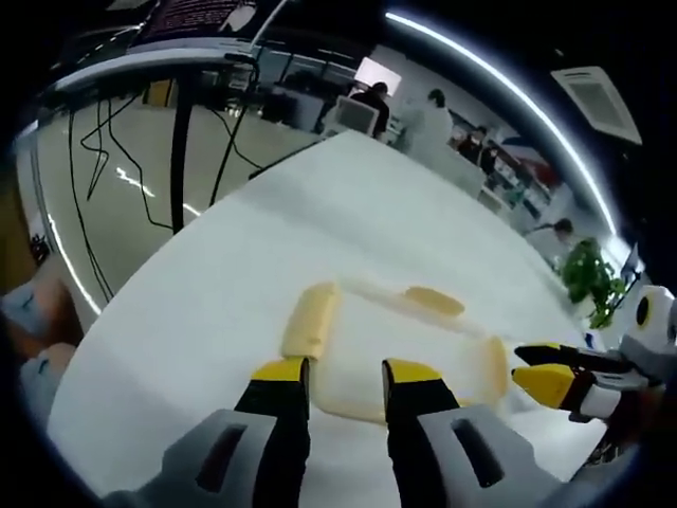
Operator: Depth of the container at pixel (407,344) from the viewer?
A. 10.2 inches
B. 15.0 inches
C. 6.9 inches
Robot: C
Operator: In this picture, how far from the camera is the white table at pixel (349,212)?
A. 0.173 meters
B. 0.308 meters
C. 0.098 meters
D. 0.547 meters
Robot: B
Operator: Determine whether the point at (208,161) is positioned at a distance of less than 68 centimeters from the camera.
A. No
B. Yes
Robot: A
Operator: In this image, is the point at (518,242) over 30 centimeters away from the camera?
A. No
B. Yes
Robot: B
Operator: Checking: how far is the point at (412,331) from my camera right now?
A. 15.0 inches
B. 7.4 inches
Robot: B
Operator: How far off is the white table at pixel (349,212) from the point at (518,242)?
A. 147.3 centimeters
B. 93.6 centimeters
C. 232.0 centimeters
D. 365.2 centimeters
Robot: B
